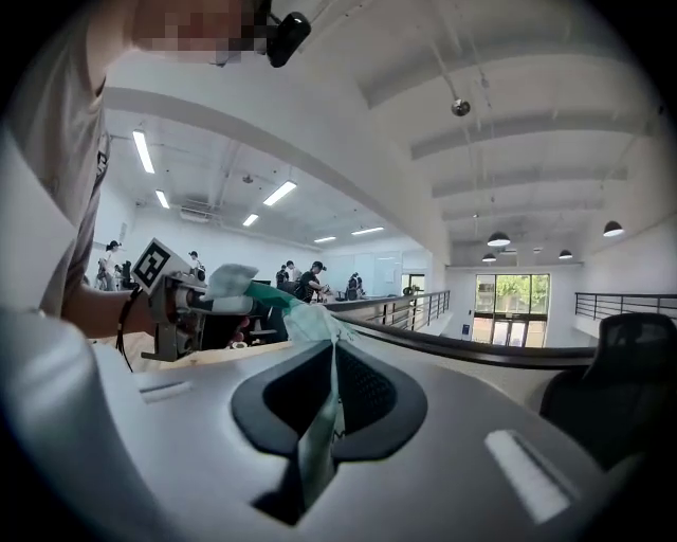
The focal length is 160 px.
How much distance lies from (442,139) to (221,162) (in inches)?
174.57

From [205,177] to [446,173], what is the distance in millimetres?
5862

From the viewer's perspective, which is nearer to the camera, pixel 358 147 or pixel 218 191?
pixel 358 147

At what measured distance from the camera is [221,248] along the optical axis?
535.1 cm

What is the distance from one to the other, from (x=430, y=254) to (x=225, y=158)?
5.95m

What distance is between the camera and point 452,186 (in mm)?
3365

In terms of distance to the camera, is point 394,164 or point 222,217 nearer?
point 394,164

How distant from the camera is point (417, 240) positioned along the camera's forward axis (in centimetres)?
331.8

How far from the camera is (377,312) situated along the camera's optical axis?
212.4cm

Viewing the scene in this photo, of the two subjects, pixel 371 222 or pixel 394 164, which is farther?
pixel 371 222

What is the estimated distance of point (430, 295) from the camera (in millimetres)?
3803

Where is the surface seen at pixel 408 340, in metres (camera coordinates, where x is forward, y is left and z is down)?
(0.583, -0.291, 0.304)

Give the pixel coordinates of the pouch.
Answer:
[315,429]

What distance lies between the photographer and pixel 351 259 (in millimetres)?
6502

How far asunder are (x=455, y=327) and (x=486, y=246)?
3790 mm

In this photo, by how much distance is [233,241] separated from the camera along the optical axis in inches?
222.35

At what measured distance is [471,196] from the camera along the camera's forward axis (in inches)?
133.60

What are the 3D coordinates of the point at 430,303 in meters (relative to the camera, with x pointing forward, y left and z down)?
(3.960, -2.540, 1.036)
